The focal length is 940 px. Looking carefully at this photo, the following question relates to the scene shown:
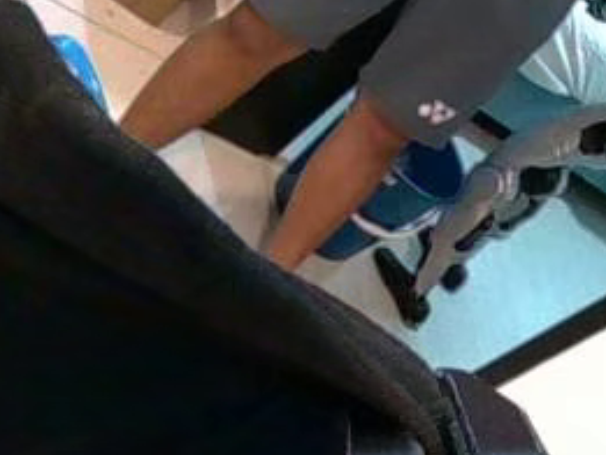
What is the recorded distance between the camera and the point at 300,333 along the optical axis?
0.095 metres

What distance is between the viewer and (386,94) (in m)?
1.318

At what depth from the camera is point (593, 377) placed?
35.45 inches

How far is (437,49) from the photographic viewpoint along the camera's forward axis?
49.68 inches

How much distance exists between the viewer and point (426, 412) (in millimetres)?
90

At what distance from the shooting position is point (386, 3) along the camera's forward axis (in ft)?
4.163
